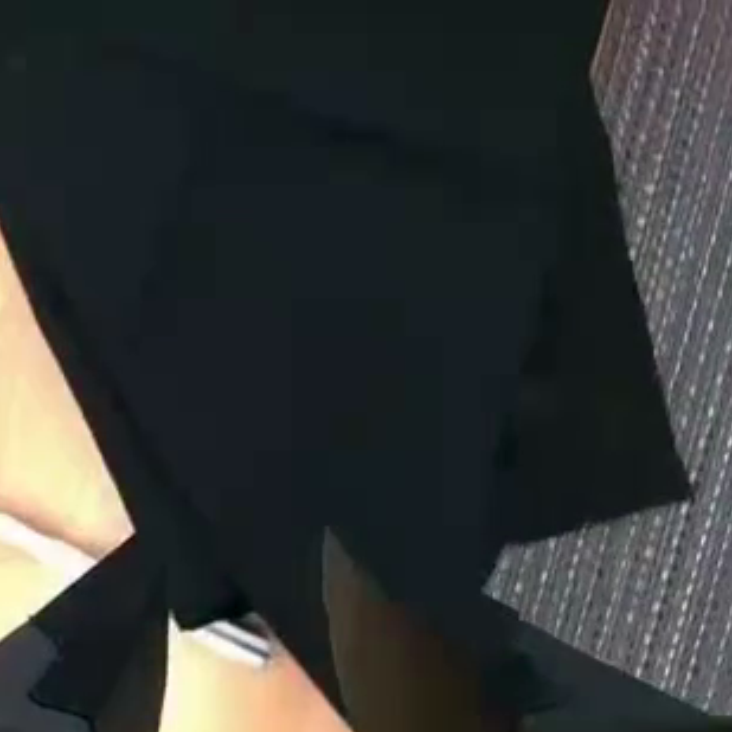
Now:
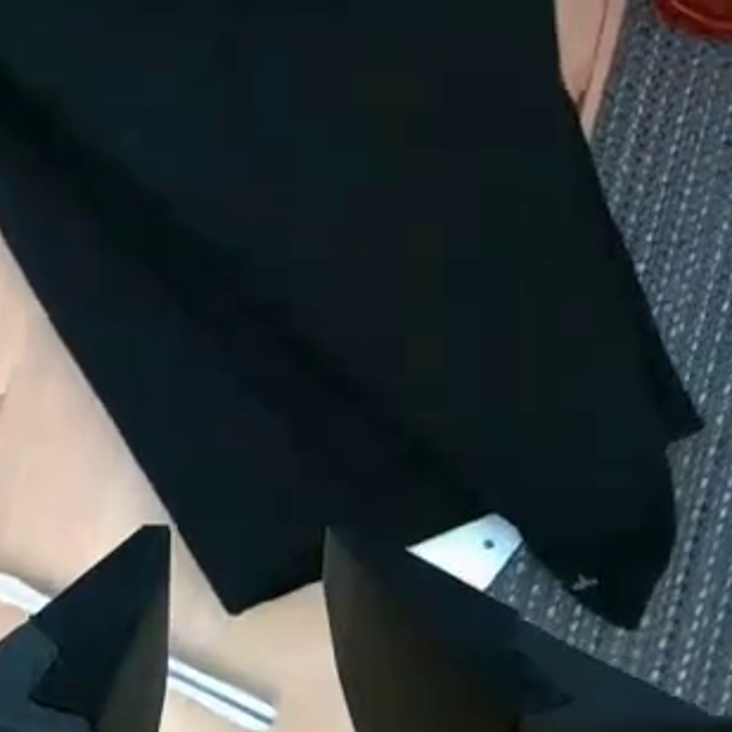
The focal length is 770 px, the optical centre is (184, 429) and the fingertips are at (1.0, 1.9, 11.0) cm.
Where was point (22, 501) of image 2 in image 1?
[12, 442]
